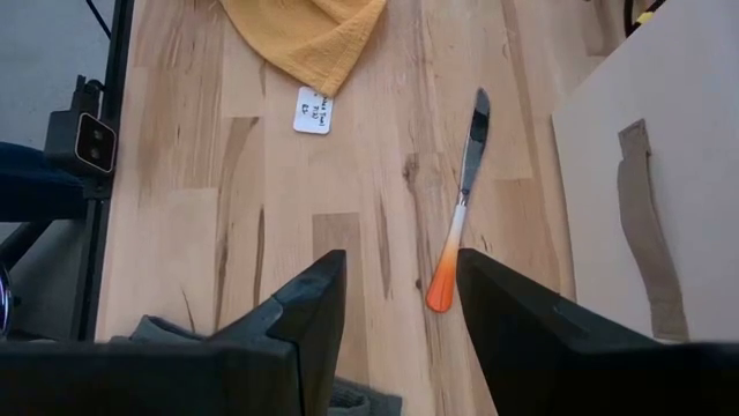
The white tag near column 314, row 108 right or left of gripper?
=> left
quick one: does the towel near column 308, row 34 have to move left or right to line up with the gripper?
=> right
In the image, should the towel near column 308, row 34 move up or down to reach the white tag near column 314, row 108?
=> down
